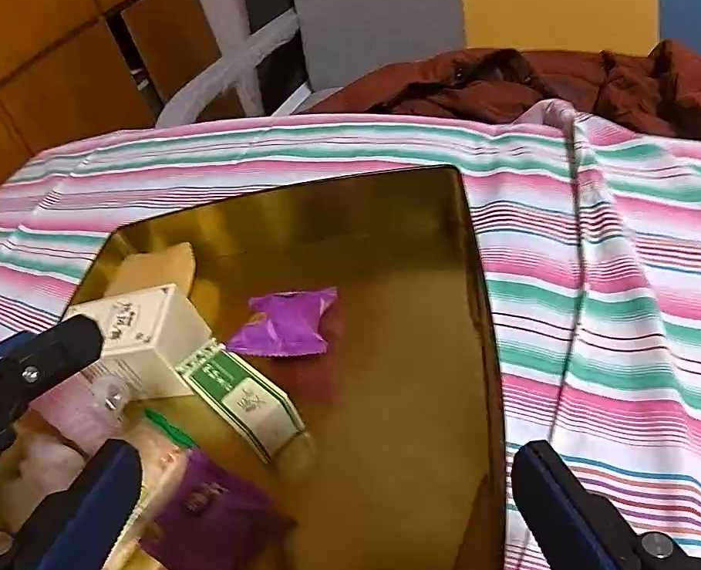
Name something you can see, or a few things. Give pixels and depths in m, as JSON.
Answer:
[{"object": "brown jacket", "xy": [598, 83], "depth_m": 0.638}, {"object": "gold tray", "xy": [405, 384], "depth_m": 0.251}, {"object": "green-and-white box", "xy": [243, 399], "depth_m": 0.226}, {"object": "purple packet", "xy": [285, 322], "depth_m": 0.259}, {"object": "white box", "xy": [146, 338], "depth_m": 0.249}]

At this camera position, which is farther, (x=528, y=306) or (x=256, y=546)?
(x=528, y=306)

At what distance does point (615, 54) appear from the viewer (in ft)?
2.10

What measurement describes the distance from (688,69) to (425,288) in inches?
22.45

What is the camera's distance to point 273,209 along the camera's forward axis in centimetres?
33.0

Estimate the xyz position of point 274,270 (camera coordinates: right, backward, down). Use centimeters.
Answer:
(-5.4, -33.8, -1.1)

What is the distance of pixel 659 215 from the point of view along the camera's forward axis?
294 mm

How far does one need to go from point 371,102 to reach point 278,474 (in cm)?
54.1

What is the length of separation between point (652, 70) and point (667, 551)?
78.6 cm

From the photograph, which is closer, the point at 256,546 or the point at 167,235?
the point at 256,546

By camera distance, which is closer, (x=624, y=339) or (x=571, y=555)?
(x=571, y=555)

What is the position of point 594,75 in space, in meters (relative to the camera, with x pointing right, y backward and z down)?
(0.399, -0.648, -0.343)

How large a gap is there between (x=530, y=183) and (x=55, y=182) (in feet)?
2.12

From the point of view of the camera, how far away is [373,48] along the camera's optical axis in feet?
2.99

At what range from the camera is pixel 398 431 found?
0.23 m

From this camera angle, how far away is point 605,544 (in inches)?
2.71

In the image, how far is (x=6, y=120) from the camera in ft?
2.60

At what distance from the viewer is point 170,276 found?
31.9cm
